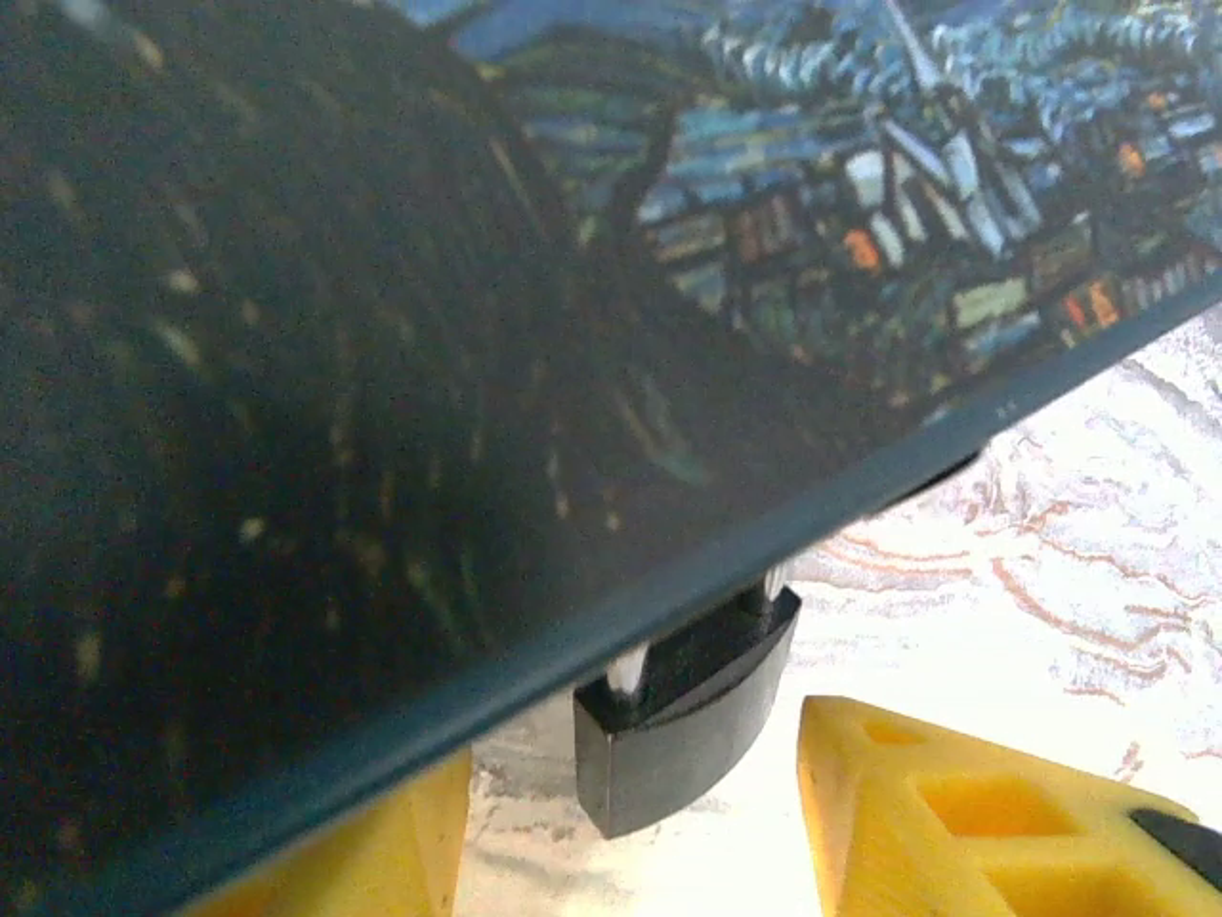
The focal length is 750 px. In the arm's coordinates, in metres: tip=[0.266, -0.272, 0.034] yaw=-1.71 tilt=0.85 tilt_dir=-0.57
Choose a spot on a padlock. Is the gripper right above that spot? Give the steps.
Padlock: at (673, 713)
Where the gripper would land: (630, 741)
Error right in the image ~ 0.000 m
Error up in the image ~ 0.004 m
Image right, in the arm's axes = (cos(yaw), sin(yaw)) = (cos(-1.71), sin(-1.71)) = (-0.139, -0.990)
Image up, in the arm's axes = (-sin(yaw), cos(yaw)) = (0.990, -0.139)
Move = error right * image right + error up * image up = 0.000 * (-0.139, -0.990) + 0.004 * (0.990, -0.139) = (0.004, -0.001) m
Goal = tip + move = (0.266, -0.272) + (0.004, -0.001) = (0.270, -0.273) m
Distance to move = sqrt(0.004**2 + (-0.001)**2) = 0.004 m
Lined up (within 0.02 m)? 0.004 < 0.02, so yes
